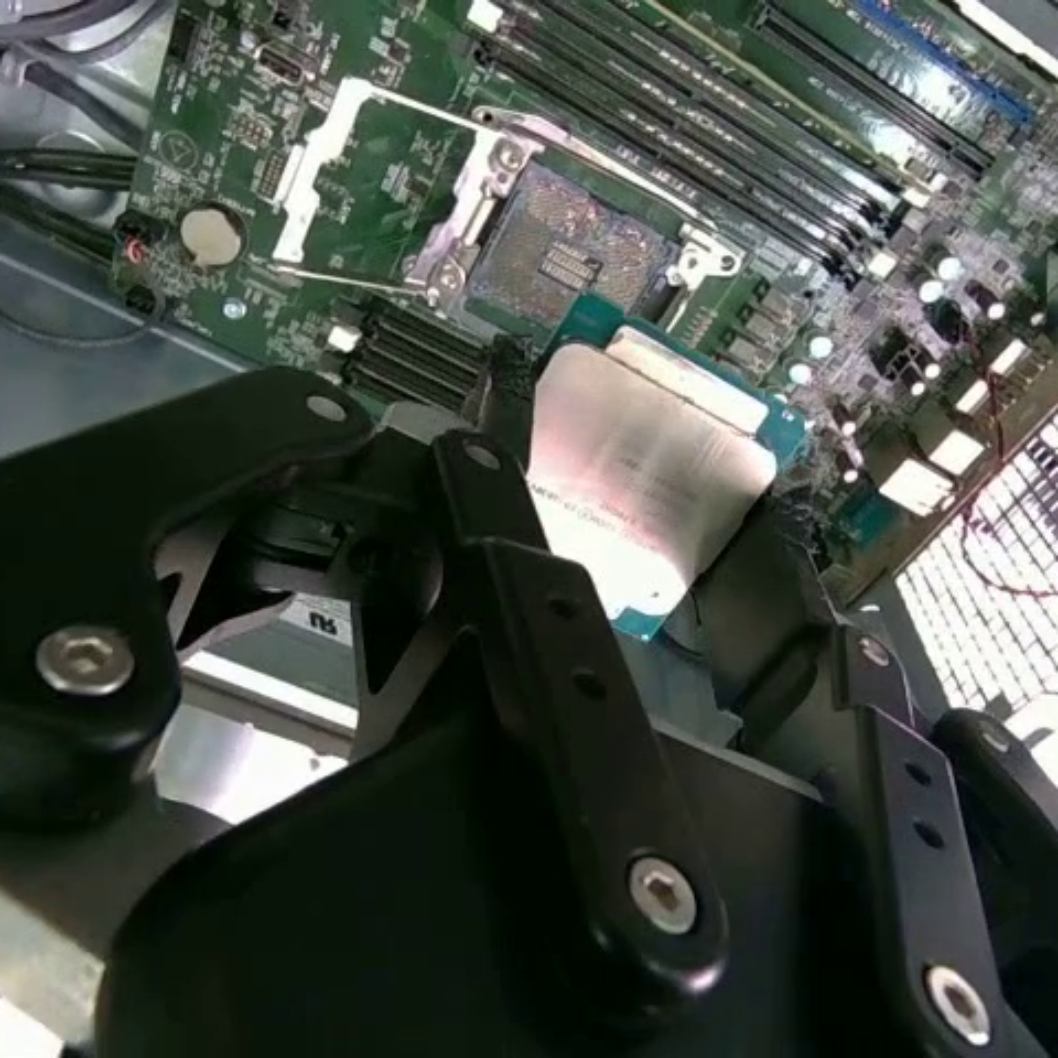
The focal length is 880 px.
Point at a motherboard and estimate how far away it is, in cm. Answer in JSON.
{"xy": [827, 192], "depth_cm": 28.7}
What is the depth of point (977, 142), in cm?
27.8
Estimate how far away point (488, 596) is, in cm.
8.5
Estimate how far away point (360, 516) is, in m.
0.102
